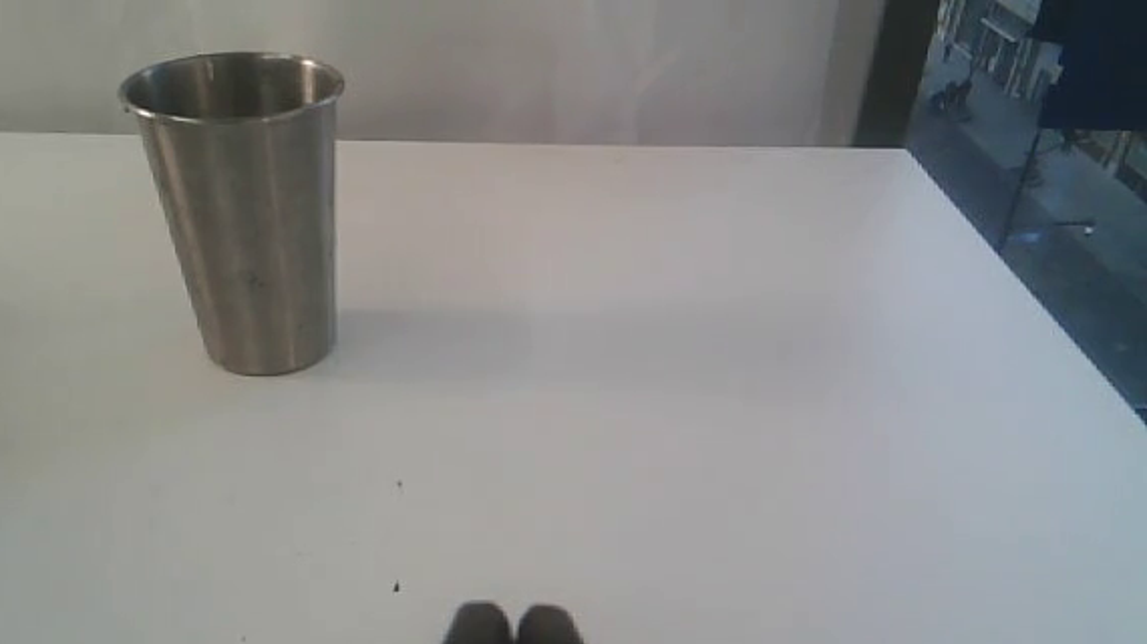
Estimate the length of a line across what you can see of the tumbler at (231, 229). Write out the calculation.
Actual span ≈ 14.0 cm
Opposite edges: (231, 53), (231, 371)
Span in the image = 371 - 53 = 318 px
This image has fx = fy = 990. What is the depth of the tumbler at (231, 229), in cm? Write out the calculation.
Distance = focal length · actual span / span in the image = 990 · 14.0 / 318 = 43.6 cm
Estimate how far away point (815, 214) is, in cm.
61.6
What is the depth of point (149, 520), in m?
0.376
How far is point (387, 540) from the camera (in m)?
0.366
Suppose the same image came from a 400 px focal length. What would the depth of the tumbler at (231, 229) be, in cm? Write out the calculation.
Distance = focal length · actual span / span in the image = 400 · 14.0 / 318 = 17.6 cm
